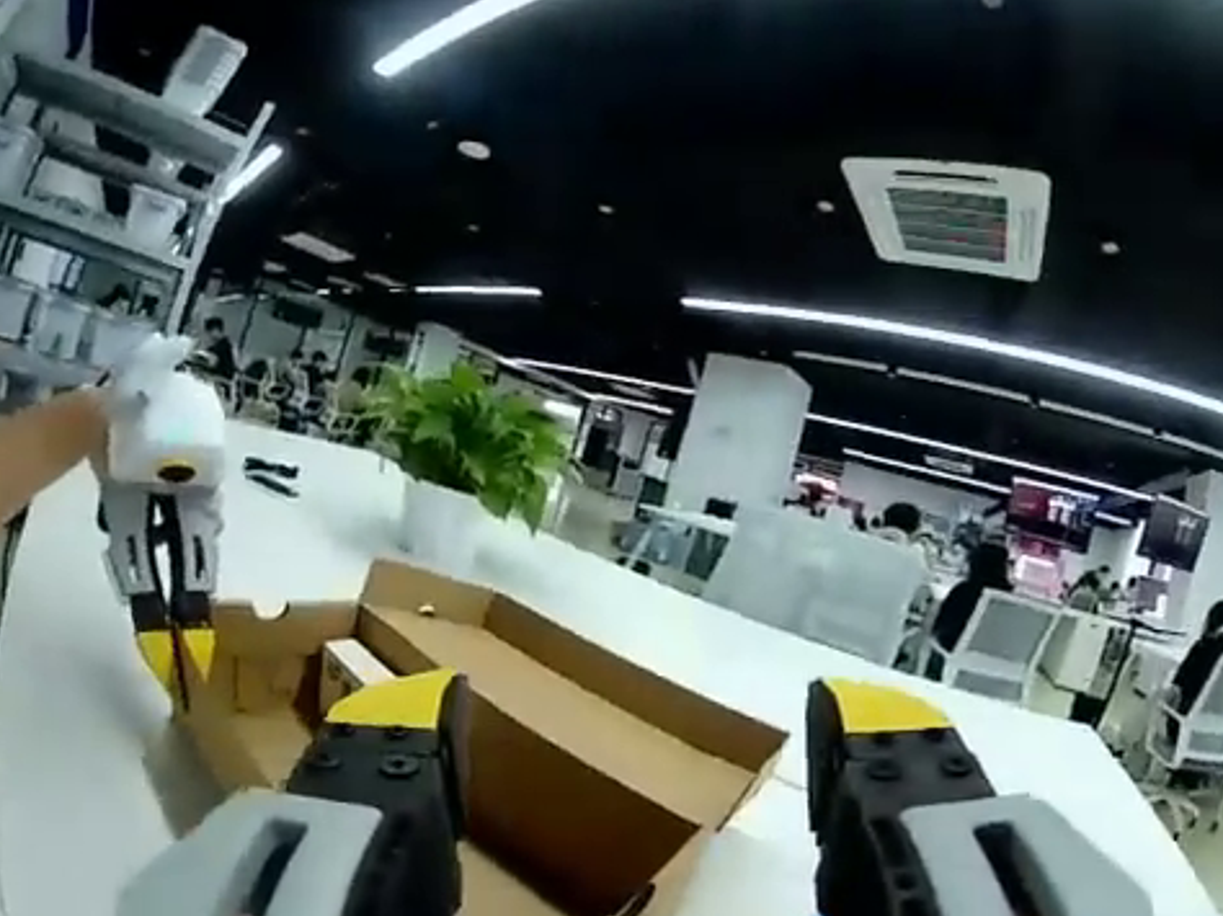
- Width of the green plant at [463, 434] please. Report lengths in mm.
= 174
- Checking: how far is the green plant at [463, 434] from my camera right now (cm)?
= 80.6
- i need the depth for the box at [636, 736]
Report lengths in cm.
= 33.6
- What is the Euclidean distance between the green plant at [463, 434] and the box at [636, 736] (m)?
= 0.573
